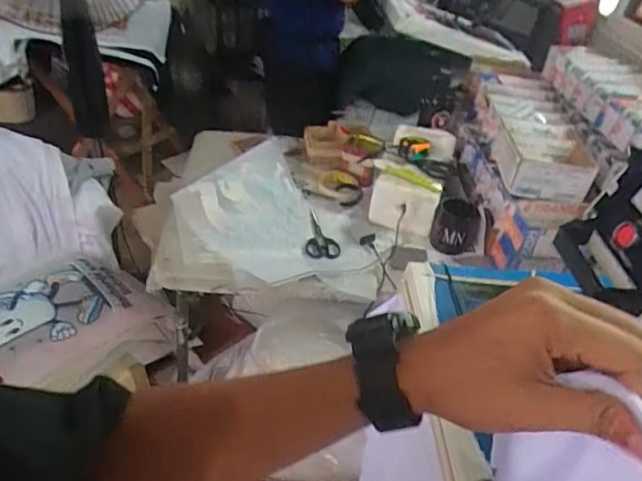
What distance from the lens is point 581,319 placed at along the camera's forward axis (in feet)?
0.80

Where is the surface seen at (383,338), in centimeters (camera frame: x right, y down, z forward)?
(3.5, 5.4, 29.6)

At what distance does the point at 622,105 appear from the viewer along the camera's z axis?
3.531 feet

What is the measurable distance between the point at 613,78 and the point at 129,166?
185.3 centimetres

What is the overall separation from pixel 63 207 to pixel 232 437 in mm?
1156

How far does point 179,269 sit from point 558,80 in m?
1.00

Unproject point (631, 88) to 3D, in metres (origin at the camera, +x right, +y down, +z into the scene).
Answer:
(0.709, -0.347, 1.218)

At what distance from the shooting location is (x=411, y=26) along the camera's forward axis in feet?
5.35

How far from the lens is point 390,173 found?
115.9 cm

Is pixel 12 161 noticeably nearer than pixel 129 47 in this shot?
Yes

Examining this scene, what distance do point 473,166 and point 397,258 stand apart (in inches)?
12.77

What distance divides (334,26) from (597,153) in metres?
1.08

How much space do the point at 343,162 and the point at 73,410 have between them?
110.0cm

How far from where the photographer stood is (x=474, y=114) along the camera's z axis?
4.372 ft

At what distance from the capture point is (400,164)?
1.18 meters

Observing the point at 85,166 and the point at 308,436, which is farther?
the point at 85,166

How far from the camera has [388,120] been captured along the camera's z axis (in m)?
1.86

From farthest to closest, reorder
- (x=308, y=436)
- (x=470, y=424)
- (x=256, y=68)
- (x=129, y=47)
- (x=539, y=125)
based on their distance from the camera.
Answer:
1. (x=256, y=68)
2. (x=129, y=47)
3. (x=539, y=125)
4. (x=308, y=436)
5. (x=470, y=424)

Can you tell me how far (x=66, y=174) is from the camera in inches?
50.33

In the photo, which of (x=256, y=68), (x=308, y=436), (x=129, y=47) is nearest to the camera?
(x=308, y=436)

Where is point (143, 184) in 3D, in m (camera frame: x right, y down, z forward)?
(-0.785, -0.248, 2.362)

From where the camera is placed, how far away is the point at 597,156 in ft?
3.62

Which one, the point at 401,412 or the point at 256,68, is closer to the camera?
the point at 401,412
